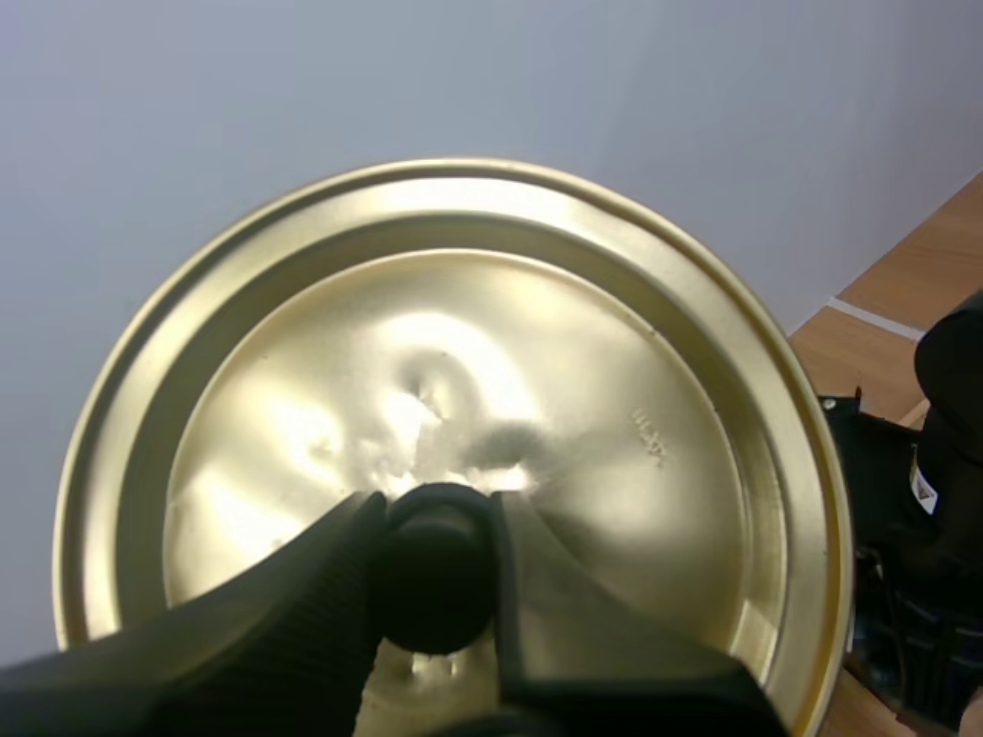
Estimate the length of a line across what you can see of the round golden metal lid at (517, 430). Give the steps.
Actual size ≈ 16.8 cm
Edges: (98, 381), (838, 469)
Apparent size = √((838 − 98)² + (469 − 381)²) = 745 px
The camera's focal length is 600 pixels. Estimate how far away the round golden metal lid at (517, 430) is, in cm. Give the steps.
Depth = focal length × actual size / apparent size = 600 × 16.8 / 745 = 13.5 cm
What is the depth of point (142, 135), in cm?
28.7
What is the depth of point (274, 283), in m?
0.14
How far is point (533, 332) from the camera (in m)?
0.14
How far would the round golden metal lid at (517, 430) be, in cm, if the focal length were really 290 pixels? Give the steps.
Depth = focal length × actual size / apparent size = 290 × 16.8 / 745 = 6.5 cm
